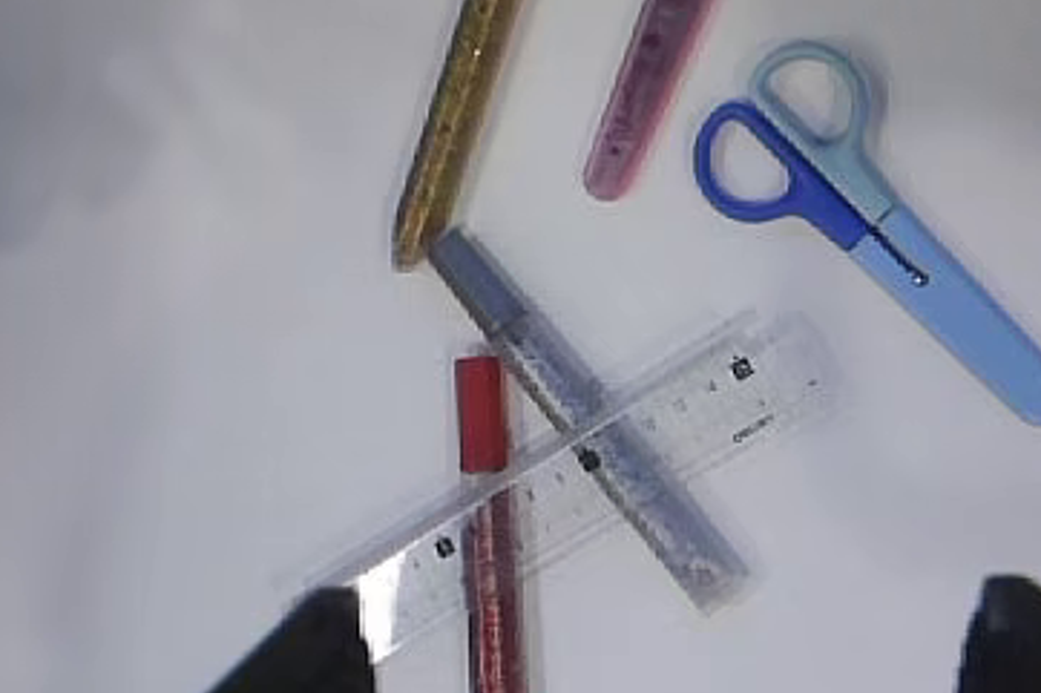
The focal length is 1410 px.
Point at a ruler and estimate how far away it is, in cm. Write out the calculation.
Position in the image: (743, 386)
Endpoints: (553, 438), (606, 530)
Span in pixels = sqrt((606 - 553)^2 + (530 - 438)^2) = 106 px
Real span ≈ 3.1 cm
Distance = focal length * real span / span in pixels = 1410 * 3.1 / 106 = 41.2 cm
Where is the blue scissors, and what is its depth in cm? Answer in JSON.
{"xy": [841, 194], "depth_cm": 38.0}
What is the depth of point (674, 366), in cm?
39.7
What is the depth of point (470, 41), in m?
0.405
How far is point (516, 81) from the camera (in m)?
0.413
